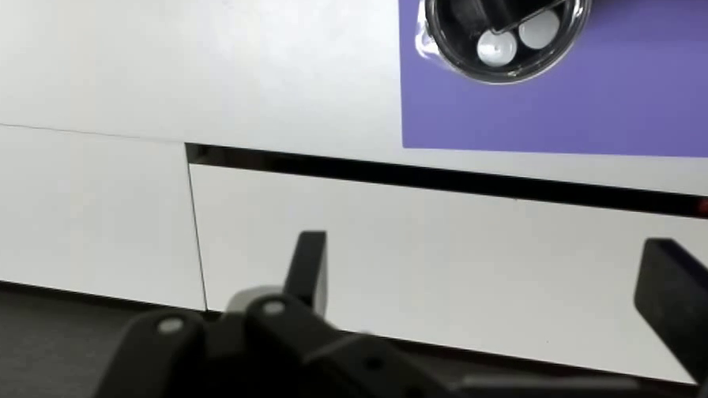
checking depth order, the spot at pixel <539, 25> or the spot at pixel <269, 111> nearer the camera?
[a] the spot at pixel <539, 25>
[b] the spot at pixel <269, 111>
a

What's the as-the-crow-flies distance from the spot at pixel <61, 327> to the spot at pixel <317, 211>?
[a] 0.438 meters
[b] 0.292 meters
b

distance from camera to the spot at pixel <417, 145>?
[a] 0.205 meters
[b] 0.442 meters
b

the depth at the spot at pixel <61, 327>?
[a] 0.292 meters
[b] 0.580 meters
b

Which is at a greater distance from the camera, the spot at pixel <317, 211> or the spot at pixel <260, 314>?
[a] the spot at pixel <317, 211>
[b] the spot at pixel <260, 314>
a

